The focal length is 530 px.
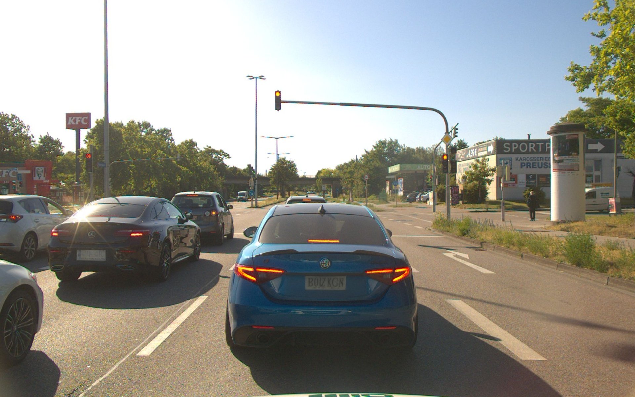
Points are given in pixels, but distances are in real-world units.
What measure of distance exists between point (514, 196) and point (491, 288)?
49.5 meters

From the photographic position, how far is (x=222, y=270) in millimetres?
10965

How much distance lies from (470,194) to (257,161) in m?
24.0

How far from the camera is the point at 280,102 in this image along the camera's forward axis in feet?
80.2

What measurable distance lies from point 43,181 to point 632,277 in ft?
243

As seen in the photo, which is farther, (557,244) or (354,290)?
(557,244)

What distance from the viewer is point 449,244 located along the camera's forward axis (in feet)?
57.3

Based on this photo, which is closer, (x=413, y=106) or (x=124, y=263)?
(x=124, y=263)

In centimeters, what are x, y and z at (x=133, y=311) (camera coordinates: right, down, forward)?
(-254, 148, 716)

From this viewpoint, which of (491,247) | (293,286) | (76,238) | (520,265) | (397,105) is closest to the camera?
(293,286)

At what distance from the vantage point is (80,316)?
22.1 feet

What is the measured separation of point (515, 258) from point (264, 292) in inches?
423

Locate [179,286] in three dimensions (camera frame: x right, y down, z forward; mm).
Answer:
(-2403, 1467, 8957)

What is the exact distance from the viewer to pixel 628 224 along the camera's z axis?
1797 centimetres

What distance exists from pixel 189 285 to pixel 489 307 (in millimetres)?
4881

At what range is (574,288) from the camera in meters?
9.28

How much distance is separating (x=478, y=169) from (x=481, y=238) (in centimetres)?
3762

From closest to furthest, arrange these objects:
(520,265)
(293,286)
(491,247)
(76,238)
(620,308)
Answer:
(293,286)
(620,308)
(76,238)
(520,265)
(491,247)

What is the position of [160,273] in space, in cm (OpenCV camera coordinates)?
(-277, 128, 915)

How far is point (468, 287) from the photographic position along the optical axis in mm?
9301

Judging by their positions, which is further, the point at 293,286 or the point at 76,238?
the point at 76,238

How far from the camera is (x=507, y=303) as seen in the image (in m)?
7.85

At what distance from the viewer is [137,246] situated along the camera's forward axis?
8.56 m
